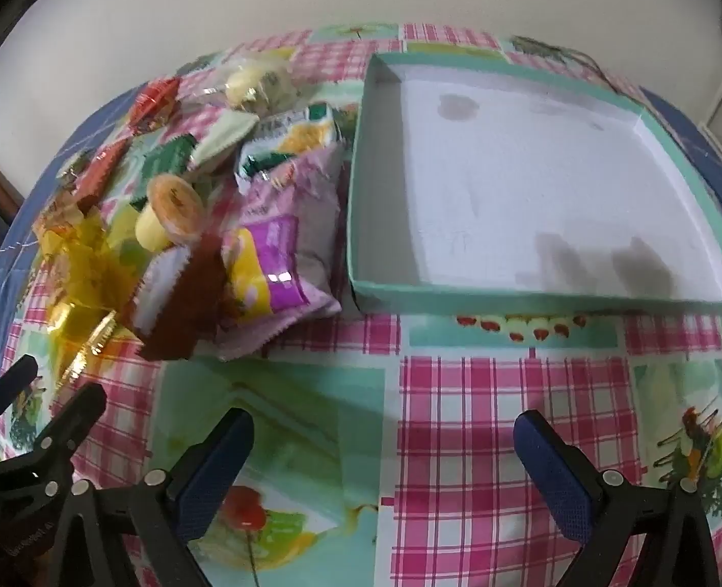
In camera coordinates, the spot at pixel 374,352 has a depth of 5.2 inches.
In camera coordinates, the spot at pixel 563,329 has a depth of 5.0 inches.
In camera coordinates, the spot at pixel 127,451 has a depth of 4.5 inches.
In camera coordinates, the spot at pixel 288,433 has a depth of 4.7 inches.
